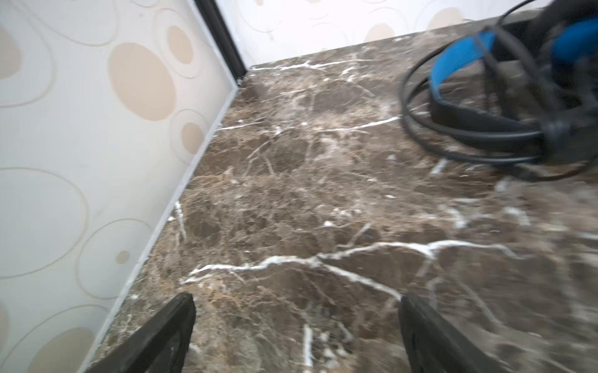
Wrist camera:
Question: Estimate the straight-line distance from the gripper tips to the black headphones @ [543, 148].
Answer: about 0.225 m

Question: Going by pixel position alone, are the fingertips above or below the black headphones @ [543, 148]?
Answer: below

